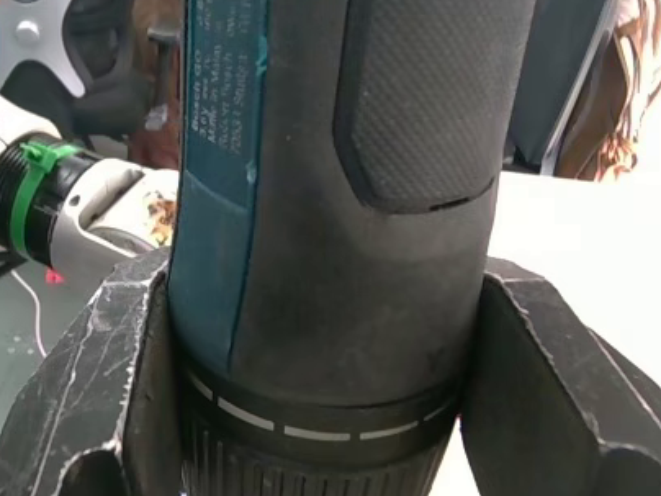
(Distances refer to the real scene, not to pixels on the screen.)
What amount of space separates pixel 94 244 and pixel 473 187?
225mm

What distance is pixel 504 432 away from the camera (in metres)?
0.077

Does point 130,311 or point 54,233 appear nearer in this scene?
point 130,311

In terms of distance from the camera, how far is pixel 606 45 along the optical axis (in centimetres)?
101.0

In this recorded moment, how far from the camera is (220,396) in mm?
76

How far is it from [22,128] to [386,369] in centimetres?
27.1

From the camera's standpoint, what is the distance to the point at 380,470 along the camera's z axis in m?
0.080

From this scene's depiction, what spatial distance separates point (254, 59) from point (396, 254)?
2.4 centimetres

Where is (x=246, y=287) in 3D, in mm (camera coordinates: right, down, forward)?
(-9, 4, 68)

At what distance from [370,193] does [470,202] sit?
0.012 metres

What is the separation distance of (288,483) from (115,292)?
0.101ft

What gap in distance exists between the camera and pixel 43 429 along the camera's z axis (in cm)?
6.0

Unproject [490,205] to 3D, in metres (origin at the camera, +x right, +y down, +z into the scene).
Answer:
(0.017, -0.005, 0.072)

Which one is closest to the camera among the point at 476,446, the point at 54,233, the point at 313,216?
the point at 313,216

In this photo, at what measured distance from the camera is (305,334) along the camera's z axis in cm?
6.9

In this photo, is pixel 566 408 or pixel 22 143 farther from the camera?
pixel 22 143

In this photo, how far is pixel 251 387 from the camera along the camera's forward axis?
73 mm

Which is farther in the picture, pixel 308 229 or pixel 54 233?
pixel 54 233

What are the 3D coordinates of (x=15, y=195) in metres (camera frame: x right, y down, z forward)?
(-0.140, -0.023, 0.273)

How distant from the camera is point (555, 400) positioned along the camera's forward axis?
67 millimetres

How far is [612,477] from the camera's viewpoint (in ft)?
0.206

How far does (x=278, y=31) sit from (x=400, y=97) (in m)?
0.013

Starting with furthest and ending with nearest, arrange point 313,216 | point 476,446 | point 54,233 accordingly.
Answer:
point 54,233 > point 476,446 > point 313,216
